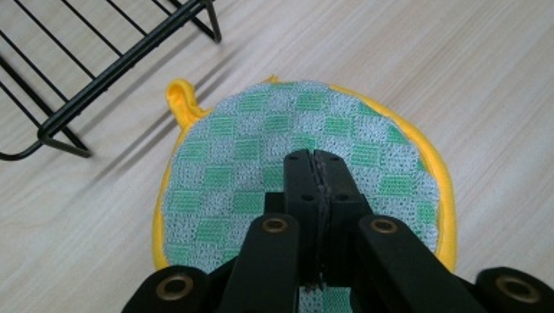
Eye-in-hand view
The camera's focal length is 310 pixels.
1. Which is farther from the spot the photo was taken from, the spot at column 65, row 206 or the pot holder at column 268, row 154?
the spot at column 65, row 206
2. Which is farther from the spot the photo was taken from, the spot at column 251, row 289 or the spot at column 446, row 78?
the spot at column 446, row 78
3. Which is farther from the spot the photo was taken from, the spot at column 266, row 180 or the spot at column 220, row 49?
the spot at column 220, row 49
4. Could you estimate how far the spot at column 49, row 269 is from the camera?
0.17 m
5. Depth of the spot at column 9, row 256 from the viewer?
0.17 m
